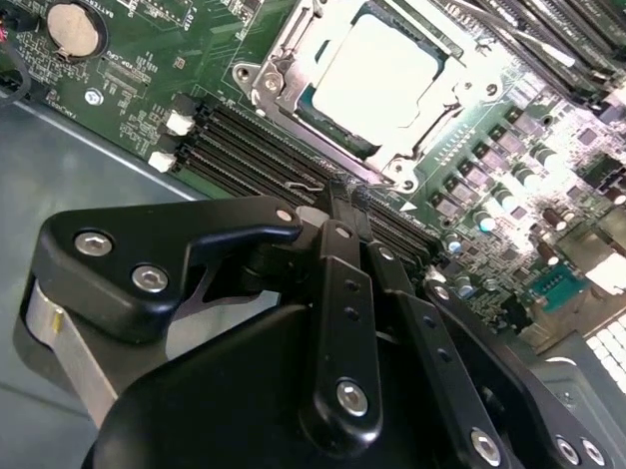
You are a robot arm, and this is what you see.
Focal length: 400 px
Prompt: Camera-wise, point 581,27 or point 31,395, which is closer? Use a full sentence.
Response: For point 581,27 versus point 31,395, closer to the camera is point 31,395.

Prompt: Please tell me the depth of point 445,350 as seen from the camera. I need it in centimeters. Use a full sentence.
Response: Measured from the camera, point 445,350 is 8.5 cm away.

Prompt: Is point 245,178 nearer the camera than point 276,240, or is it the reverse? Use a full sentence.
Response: Of point 245,178 and point 276,240, the one in front from the camera's view is point 276,240.

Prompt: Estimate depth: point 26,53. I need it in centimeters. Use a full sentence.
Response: Relative to the camera, point 26,53 sits at a depth of 16.8 cm.

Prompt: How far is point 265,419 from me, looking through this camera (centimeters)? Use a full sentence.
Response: From the viewpoint of this photo, point 265,419 is 6.1 cm away.

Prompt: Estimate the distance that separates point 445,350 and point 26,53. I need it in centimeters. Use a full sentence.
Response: Point 445,350 and point 26,53 sit about 20.3 cm from each other.

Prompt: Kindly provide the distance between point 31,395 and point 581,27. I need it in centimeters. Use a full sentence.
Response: A string stretched from point 31,395 to point 581,27 would measure 22.5 cm.

